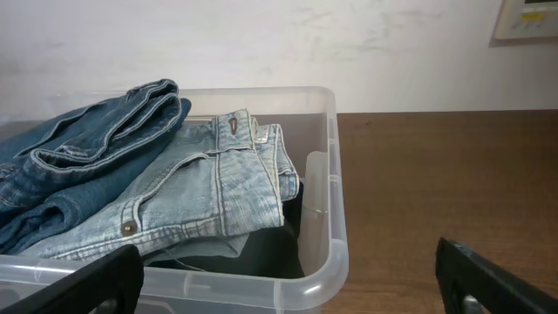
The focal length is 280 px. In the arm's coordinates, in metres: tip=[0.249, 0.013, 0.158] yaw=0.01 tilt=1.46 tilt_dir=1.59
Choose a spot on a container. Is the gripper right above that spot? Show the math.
Container: at (179, 291)
Going straight down, the gripper lands: below the image
Error right in the image ≈ -0.047 m
Error up in the image ≈ 0.014 m
Image right, in the arm's axes = (cos(yaw), sin(yaw)) = (cos(0.01), sin(0.01)) = (1.000, 0.010)
Image up, in the arm's axes = (-sin(yaw), cos(yaw)) = (-0.010, 1.000)
Move = error right × image right + error up × image up = -0.047 × (1.000, 0.010) + 0.014 × (-0.010, 1.000) = (-0.047, 0.014) m
Goal = tip + move = (0.249, 0.013) + (-0.047, 0.014) = (0.202, 0.027) m
Distance to move = √((-0.047)² + 0.014²) = 0.049 m
Lined up (within 0.02 m)? 0.049 ≥ 0.02, so no
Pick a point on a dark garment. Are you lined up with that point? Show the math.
Dark garment: at (268, 258)
Going straight down, the gripper lands: below the image
Error right in the image ≈ -0.014 m
Error up in the image ≈ 0.093 m
Image right, in the arm's axes = (cos(yaw), sin(yaw)) = (cos(0.01), sin(0.01)) = (1.000, 0.010)
Image up, in the arm's axes = (-sin(yaw), cos(yaw)) = (-0.010, 1.000)
Move = error right × image right + error up × image up = -0.014 × (1.000, 0.010) + 0.093 × (-0.010, 1.000) = (-0.015, 0.093) m
Goal = tip + move = (0.249, 0.013) + (-0.015, 0.093) = (0.234, 0.106) m
Distance to move = √((-0.015)² + 0.093²) = 0.094 m
Lined up (within 0.02 m)? 0.094 ≥ 0.02, so no
